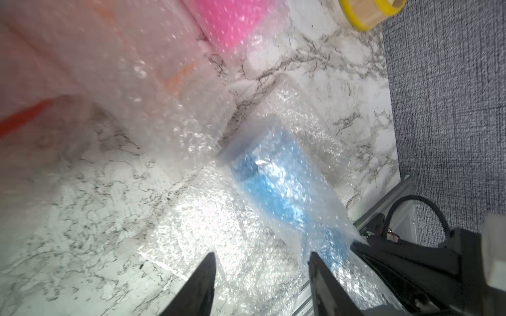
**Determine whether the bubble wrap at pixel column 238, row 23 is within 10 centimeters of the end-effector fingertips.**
No

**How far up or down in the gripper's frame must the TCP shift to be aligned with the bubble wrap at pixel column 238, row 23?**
12.3 centimeters up

